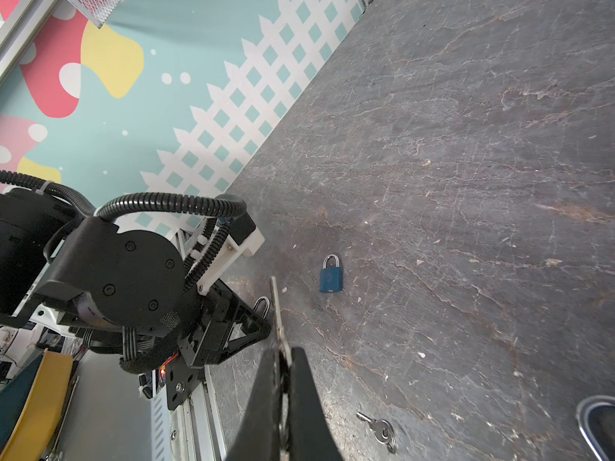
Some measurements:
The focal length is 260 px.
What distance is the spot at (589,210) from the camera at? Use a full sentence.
The camera sees the spot at (589,210) at a depth of 0.205 metres.
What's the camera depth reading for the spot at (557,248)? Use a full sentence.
The depth at the spot at (557,248) is 0.205 metres.
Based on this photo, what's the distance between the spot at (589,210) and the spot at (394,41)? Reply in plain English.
Straight-line distance, the spot at (589,210) to the spot at (394,41): 0.391 metres.
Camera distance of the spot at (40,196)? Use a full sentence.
Along the camera's viewing axis, the spot at (40,196) is 0.185 metres out.
